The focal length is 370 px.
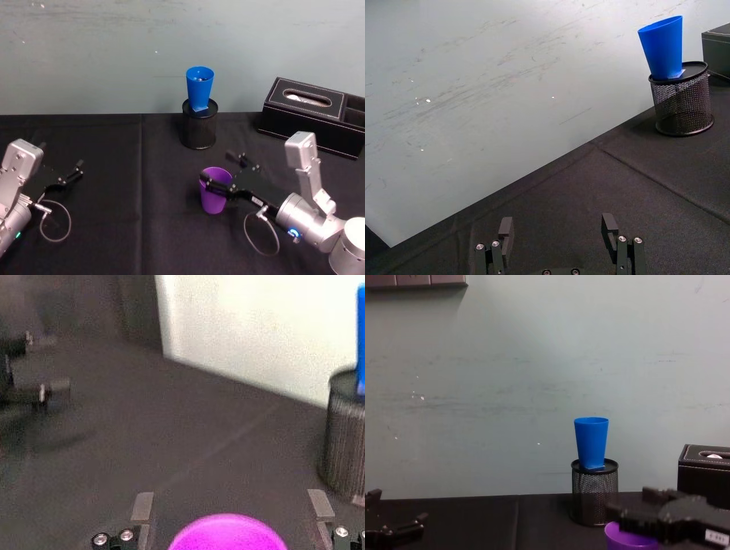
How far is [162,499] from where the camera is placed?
34.9 cm

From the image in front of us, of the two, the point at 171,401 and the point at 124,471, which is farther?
the point at 171,401

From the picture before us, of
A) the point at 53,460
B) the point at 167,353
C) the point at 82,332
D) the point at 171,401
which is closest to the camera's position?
the point at 53,460

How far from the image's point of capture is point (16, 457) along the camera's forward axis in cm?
42.9

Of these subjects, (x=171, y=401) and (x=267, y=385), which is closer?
(x=171, y=401)

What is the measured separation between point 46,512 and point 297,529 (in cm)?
22.2

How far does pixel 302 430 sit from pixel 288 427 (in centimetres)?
1.7

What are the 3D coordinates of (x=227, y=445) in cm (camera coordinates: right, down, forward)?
(5.1, 3.6, 41.7)

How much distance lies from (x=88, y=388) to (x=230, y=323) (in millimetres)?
450

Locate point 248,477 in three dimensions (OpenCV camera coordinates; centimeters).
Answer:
(6.5, 6.3, 36.6)

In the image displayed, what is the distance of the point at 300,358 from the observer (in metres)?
0.780

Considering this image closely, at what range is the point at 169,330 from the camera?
1.090 meters

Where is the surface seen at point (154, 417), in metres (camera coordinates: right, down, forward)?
(-0.035, 0.006, 0.484)

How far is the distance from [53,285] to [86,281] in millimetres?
74

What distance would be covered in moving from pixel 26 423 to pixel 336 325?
1.856 feet

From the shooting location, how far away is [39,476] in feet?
1.297

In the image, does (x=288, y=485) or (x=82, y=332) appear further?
(x=82, y=332)

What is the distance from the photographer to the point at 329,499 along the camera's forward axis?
0.328 m

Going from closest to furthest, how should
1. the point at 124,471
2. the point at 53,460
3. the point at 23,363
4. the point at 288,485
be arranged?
the point at 288,485 → the point at 124,471 → the point at 53,460 → the point at 23,363

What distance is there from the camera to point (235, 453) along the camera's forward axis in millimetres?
402

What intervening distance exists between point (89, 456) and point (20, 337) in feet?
0.510

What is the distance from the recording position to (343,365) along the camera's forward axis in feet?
2.327

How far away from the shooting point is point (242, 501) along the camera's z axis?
33.8 cm
